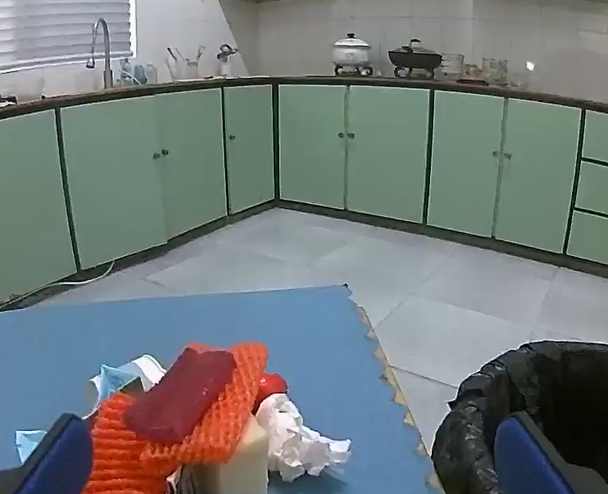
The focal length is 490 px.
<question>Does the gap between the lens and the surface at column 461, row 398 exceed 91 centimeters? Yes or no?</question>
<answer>no</answer>
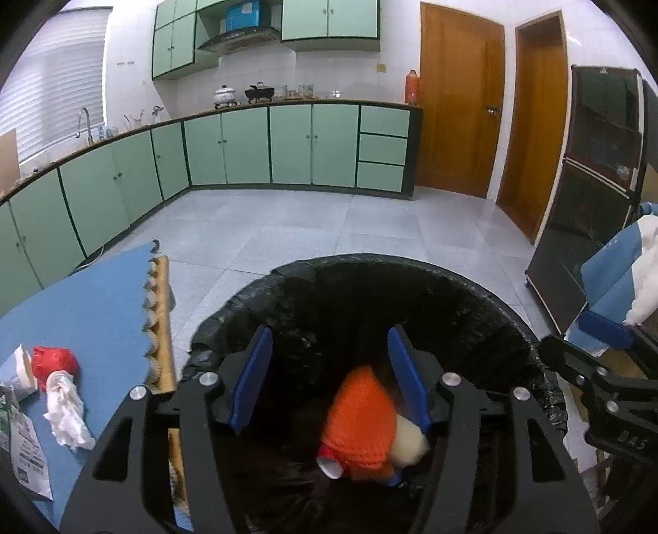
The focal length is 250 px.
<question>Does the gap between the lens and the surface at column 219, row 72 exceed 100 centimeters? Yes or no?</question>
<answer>yes</answer>
